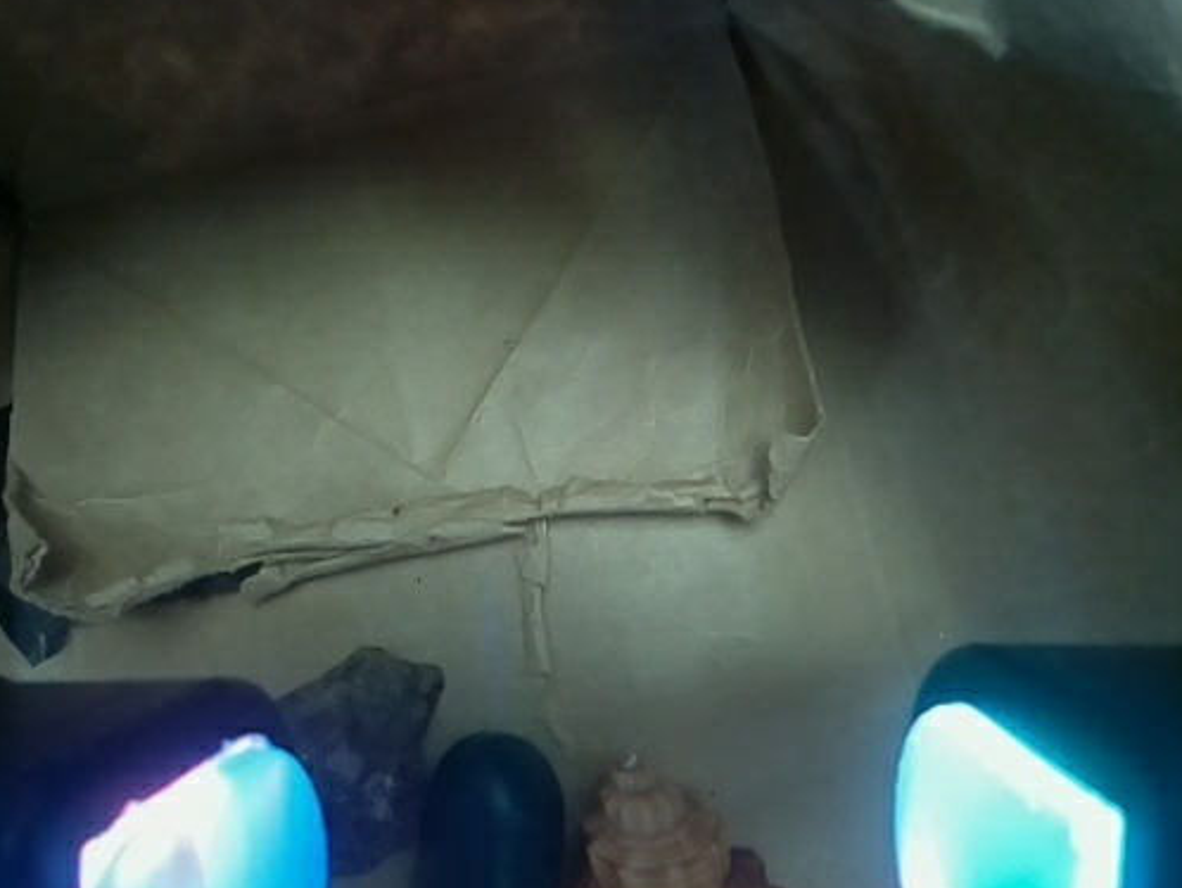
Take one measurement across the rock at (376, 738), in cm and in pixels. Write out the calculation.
Actual span ≈ 3.1 cm
Edge pixels: (347, 655), (412, 839)
Span in the image = √((412 − 347)² + (839 − 655)²) = 195 px
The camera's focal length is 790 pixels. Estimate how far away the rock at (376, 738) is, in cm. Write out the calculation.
Distance = focal length × actual span / span in the image = 790 × 3.1 / 195 = 12.6 cm
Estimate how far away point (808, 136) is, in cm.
14.6
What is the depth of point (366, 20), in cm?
14.5
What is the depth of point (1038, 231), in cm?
11.1
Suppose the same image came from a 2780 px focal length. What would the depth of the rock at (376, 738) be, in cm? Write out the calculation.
Distance = focal length × actual span / span in the image = 2780 × 3.1 / 195 = 44.2 cm
